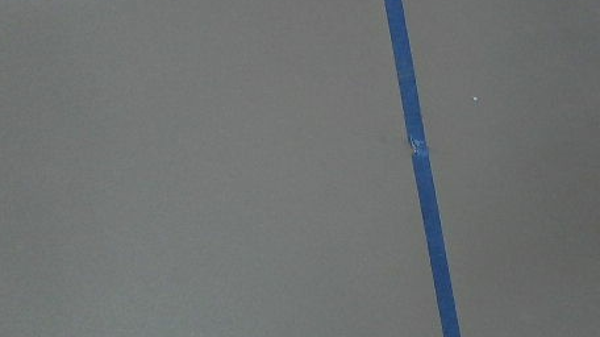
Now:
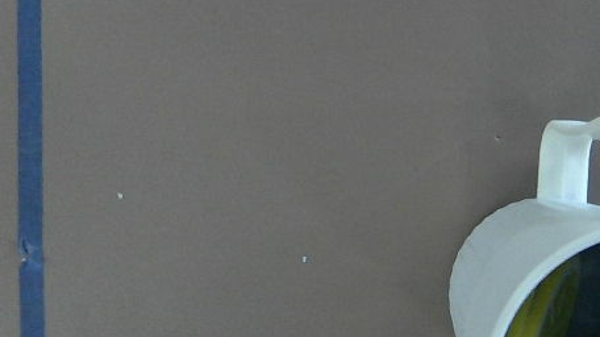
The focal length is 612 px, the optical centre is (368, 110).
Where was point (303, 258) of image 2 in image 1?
out of view
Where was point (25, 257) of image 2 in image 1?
[415, 149]
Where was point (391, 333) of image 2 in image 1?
out of view
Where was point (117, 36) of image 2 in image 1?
out of view
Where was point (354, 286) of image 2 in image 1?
out of view
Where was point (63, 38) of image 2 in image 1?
out of view
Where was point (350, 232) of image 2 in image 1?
out of view
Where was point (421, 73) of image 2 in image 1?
out of view
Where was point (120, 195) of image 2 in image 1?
[475, 99]
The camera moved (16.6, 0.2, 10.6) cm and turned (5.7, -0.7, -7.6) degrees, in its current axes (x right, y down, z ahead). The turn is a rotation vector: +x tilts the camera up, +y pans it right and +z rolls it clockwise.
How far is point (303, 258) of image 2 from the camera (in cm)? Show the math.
Same point in image 1: out of view, so can't triangulate
Depth ~ 24.8 cm
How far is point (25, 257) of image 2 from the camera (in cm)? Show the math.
Same point in image 1: (415, 149)
Lens distortion: small
Corrected for the turn = (415, 149) rotated by (-5.7, 0.7, 7.6) degrees = (413, 217)
Disparity in x = 413 - 25 = 388 px
Pixels from centre = 413 - 368 = 45 px
Depth = (focal length * move right - pixels from centre * move ahead) / disparity = (612 * 16.6 - 45 * 10.6) / 388 = (10159.2 - 477) / 388 = 9682.2 / 388 = 25.0 cm
